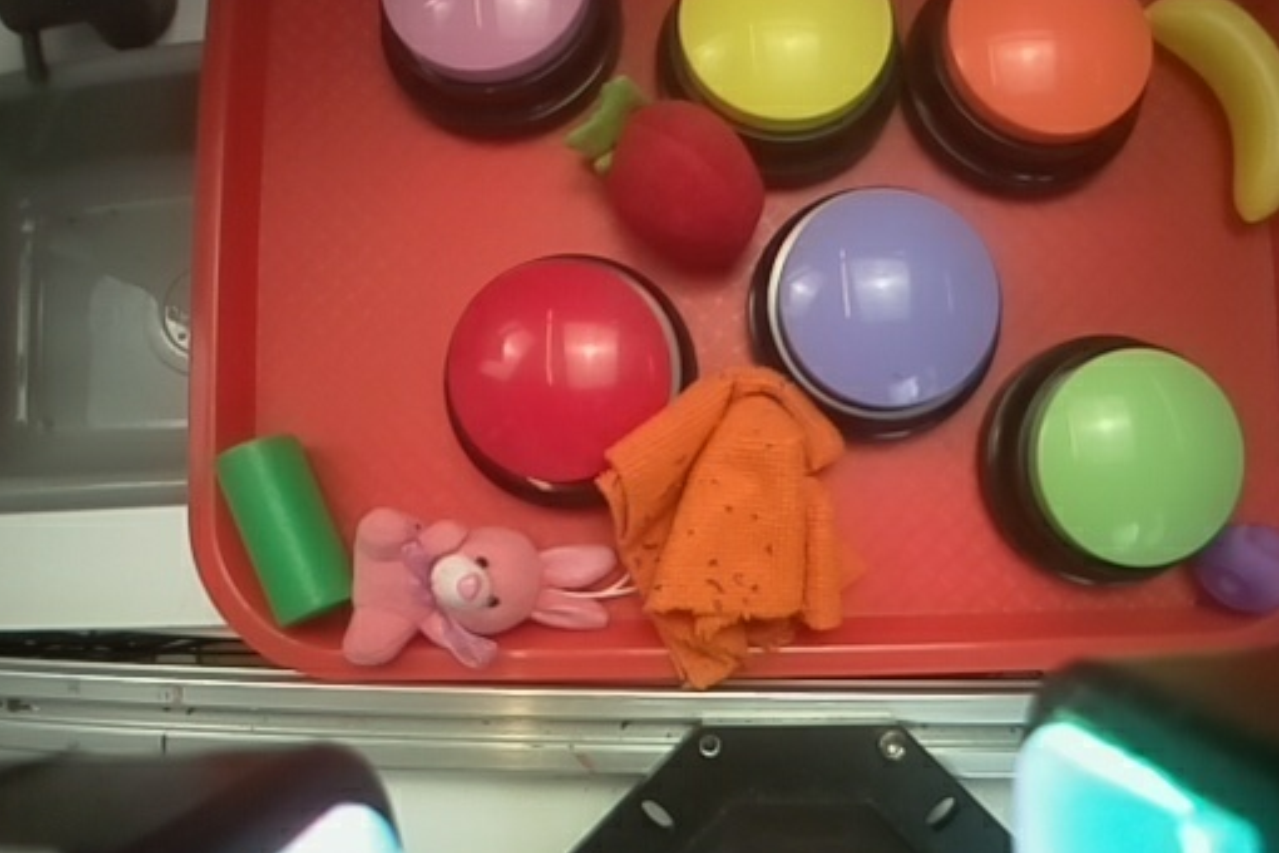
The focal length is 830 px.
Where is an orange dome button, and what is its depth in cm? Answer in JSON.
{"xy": [1049, 36], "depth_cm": 26.4}
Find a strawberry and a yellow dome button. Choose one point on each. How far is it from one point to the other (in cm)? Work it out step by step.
Strawberry: at (680, 174), depth ≈ 25.4 cm
Yellow dome button: at (788, 28), depth ≈ 25.9 cm
Difference across the image ≈ 6.0 cm
Depth difference = 25.9 − 25.4 = 0.5 cm
Straight-line distance = √(difference across the image² + depth difference²) = √(6.0² + 0.5²) = 6.0 cm
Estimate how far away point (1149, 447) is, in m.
0.27
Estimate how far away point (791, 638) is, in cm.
28.2
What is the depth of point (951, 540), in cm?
29.7
